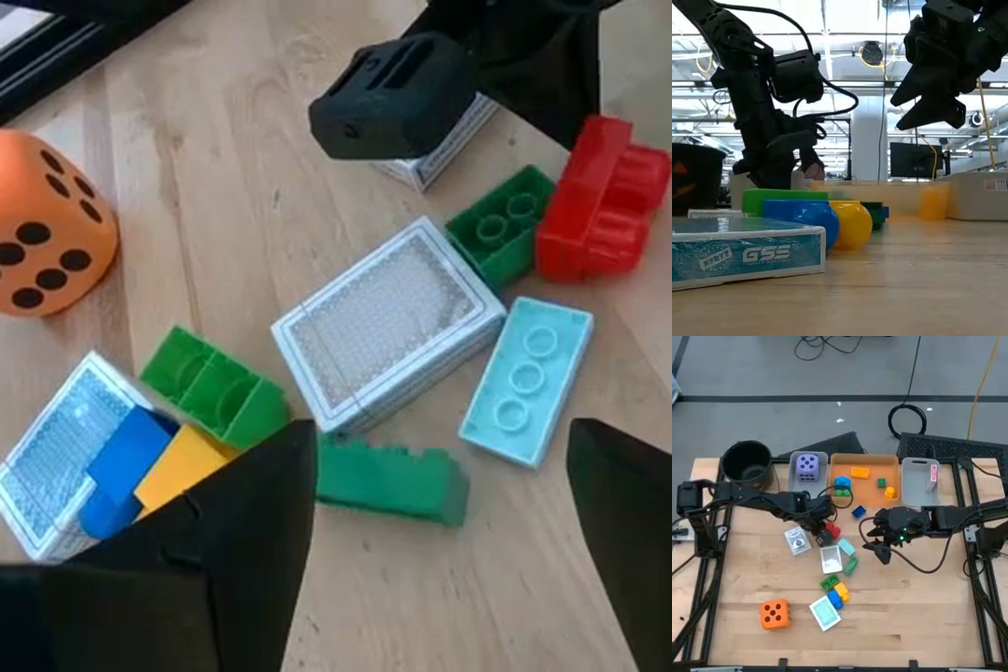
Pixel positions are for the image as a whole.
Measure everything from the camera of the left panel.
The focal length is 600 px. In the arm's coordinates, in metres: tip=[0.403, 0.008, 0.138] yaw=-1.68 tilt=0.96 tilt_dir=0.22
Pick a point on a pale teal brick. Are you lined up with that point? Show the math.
Pale teal brick: pixel (525, 380)
Spot straight below the gripper: (564, 561)
Offset right in the image: about -0.004 m
Offset up in the image: about 0.066 m
Image right, in the arm's axes = (cos(yaw), sin(yaw)) = (cos(-1.68), sin(-1.68)) = (-0.109, -0.994)
Image up, in the arm's axes = (-sin(yaw), cos(yaw)) = (0.994, -0.109)
Move = offset right * image right + offset up * image up = -0.004 * (-0.109, -0.994) + 0.066 * (0.994, -0.109) = (0.066, -0.003) m
Goal = tip + move = (0.403, 0.008) + (0.066, -0.003) = (0.469, 0.005) m
Length of the move = sqrt(0.066^2 + (-0.003)^2) = 0.066 m
Lined up (within 0.02 m)? 0.066 >= 0.02, so no
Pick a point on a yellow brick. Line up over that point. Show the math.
Yellow brick: pixel (187, 465)
Spot straight below the gripper: (564, 561)
Offset right in the image: about -0.144 m
Offset up in the image: about 0.042 m
Image right, in the arm's axes = (cos(yaw), sin(yaw)) = (cos(-1.68), sin(-1.68)) = (-0.109, -0.994)
Image up, in the arm's axes = (-sin(yaw), cos(yaw)) = (0.994, -0.109)
Move = offset right * image right + offset up * image up = -0.144 * (-0.109, -0.994) + 0.042 * (0.994, -0.109) = (0.057, 0.139) m
Goal = tip + move = (0.403, 0.008) + (0.057, 0.139) = (0.460, 0.147) m
Length of the move = sqrt(0.057^2 + 0.139^2) = 0.150 m
Lined up to begin with (within 0.02 m)? 0.150 >= 0.02, so no
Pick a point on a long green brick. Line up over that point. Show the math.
Long green brick: pixel (390, 480)
Spot straight below the gripper: (564, 561)
Offset right in the image: about -0.053 m
Offset up in the image: about 0.026 m
Image right, in the arm's axes = (cos(yaw), sin(yaw)) = (cos(-1.68), sin(-1.68)) = (-0.109, -0.994)
Image up, in the arm's axes = (-sin(yaw), cos(yaw)) = (0.994, -0.109)
Move = offset right * image right + offset up * image up = -0.053 * (-0.109, -0.994) + 0.026 * (0.994, -0.109) = (0.032, 0.050) m
Goal = tip + move = (0.403, 0.008) + (0.032, 0.050) = (0.435, 0.058) m
Length of the move = sqrt(0.032^2 + 0.050^2) = 0.059 m
Lined up to begin with (within 0.02 m)? 0.059 >= 0.02, so no
